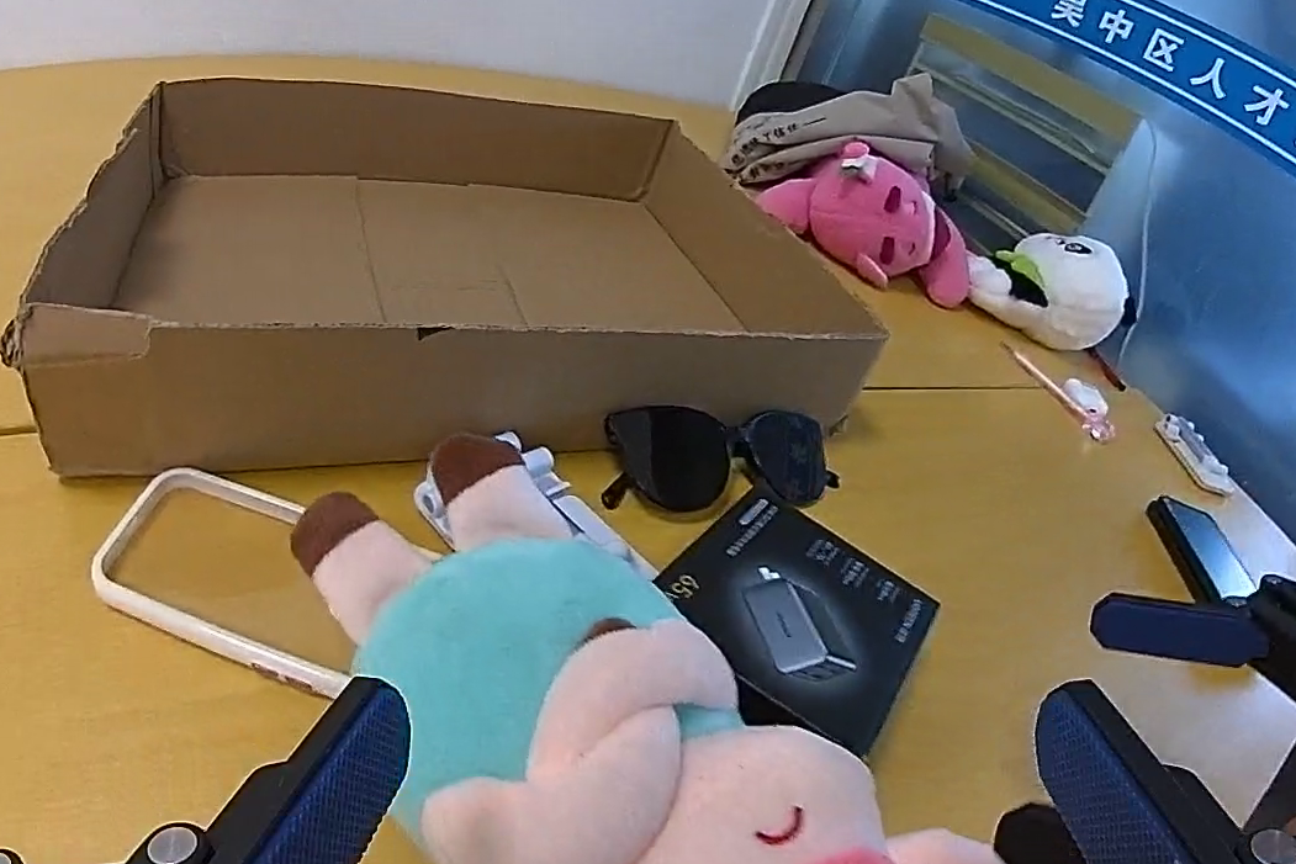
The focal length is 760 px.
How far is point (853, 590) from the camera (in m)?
0.300
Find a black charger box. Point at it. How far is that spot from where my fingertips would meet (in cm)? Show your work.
Where the fingertips would meet: pixel (722, 659), depth ≈ 13.1 cm
Black charger box: pixel (809, 619), depth ≈ 27.9 cm
Forward = object depth - fingertip depth = 27.9 - 13.1 = 14.8 cm
Right of the fingertips ≈ 3.2 cm
Down from the fingertips ≈ 2.4 cm
Total distance = sqrt(forward^2 + right^2 + down^2) = sqrt(14.8^2 + 3.2^2 + 2.4^2) = 15.3 cm
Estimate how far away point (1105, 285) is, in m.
0.727
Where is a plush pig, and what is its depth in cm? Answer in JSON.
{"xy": [636, 785], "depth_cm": 15.3}
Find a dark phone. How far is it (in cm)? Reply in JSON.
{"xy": [1204, 551], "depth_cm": 50.7}
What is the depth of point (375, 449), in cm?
30.7
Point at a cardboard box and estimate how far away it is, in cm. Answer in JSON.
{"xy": [439, 366], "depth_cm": 28.8}
